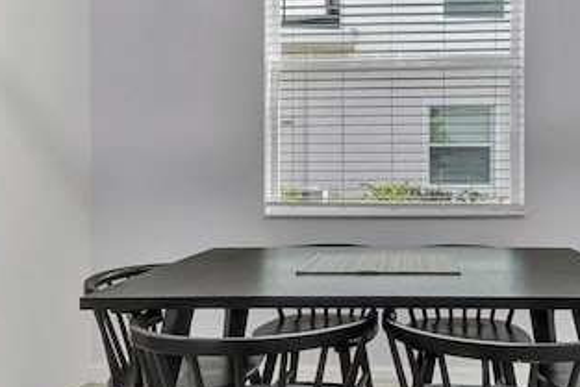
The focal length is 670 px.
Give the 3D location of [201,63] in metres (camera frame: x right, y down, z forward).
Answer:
(-0.46, -0.69, 3.66)

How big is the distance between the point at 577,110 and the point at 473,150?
1.88 ft

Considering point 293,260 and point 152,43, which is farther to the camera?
point 152,43

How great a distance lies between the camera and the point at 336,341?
1.46 m

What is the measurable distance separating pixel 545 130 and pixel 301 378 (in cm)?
181

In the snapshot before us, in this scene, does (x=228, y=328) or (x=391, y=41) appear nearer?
(x=228, y=328)

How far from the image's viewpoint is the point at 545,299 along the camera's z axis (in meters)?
1.57

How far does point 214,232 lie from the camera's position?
3.67 m

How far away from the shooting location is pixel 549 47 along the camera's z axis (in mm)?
3305

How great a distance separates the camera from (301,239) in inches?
141

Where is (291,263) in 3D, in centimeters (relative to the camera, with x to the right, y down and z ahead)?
(1, 24, 229)

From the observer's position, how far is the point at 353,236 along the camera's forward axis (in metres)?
3.53

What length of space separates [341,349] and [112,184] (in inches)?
92.7

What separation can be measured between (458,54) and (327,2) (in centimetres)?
75

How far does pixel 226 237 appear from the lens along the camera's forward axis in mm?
3656

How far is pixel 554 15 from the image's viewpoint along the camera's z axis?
3294 millimetres

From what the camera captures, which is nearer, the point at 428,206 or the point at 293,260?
the point at 293,260

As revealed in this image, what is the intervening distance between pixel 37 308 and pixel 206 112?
49.1 inches

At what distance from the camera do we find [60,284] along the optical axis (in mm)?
3513

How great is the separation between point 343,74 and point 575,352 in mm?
2511

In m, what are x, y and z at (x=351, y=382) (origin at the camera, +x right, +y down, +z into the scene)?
(0.14, 0.43, 1.54)
